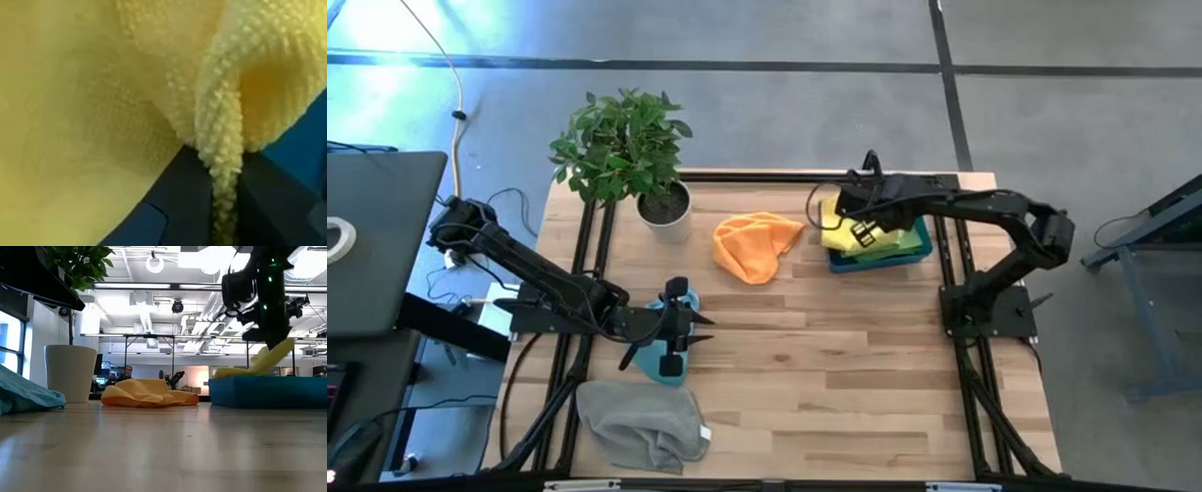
- Please report the distance between the lens and the point at [253, 166]. Reply in plain English.
- About 90 millimeters from the camera.
- Which one is closer up, the point at [121, 234] or the point at [237, 169]? Reply in plain English.
- the point at [121, 234]
- In this picture, how far from the camera is the point at [223, 112]? Reply in plain English.
- Approximately 91 millimeters.
- What's the depth to the point at [266, 245]? Reply in plain English.
- Roughly 71 millimeters.
- For this image, determine the depth of the point at [290, 204]. Reply in plain English.
- It's about 75 millimeters away.
